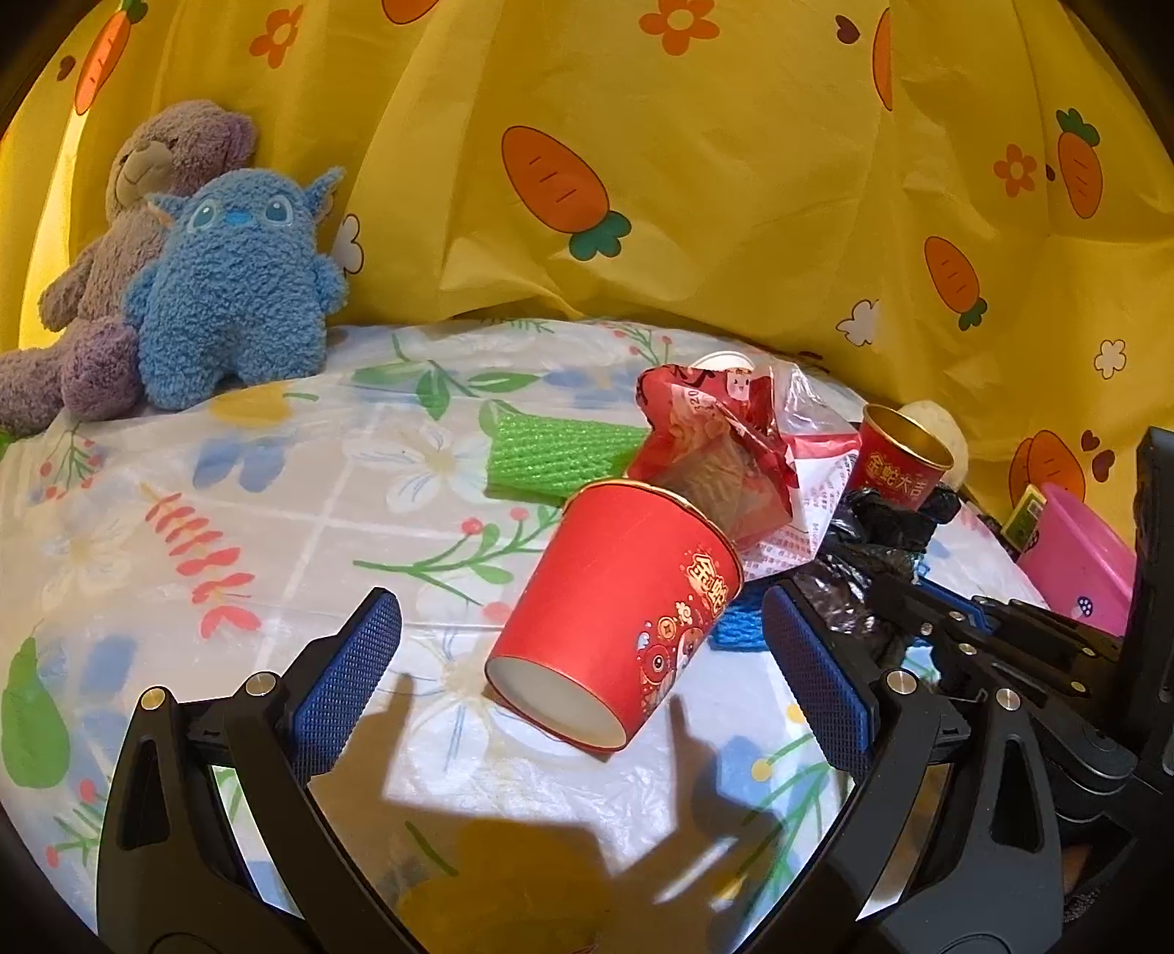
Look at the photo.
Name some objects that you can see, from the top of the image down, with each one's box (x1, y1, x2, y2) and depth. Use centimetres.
red plastic snack wrapper: [627, 361, 860, 579], 18.0 cm
red paper cup: [847, 404, 954, 510], 20.8 cm
green foam net: [487, 413, 649, 500], 23.2 cm
red paper cup: [485, 480, 743, 751], 13.8 cm

